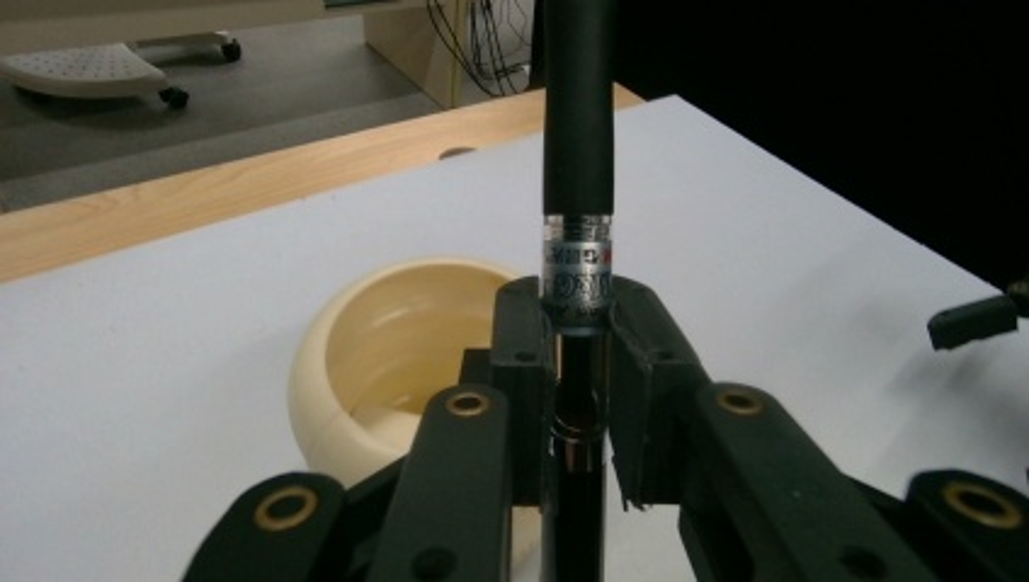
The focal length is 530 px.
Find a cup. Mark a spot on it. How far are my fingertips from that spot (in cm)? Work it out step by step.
Where the fingertips would meet: at (562, 321), depth ~ 11.2 cm
Cup: at (362, 362), depth ~ 19.4 cm
Ahead = object depth - fingertip depth = 19.4 - 11.2 = 8.2 cm
Right of the fingertips ~ -6.6 cm
Down from the fingertips ~ 2.0 cm
Straight-line distance = sqrt(ahead**2 + right**2 + down**2) = sqrt(8.2**2 + (-6.6)**2 + 2.0**2) = 10.7 cm
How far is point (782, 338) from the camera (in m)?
0.339
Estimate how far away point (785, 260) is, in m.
0.396
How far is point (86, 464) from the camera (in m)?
0.226
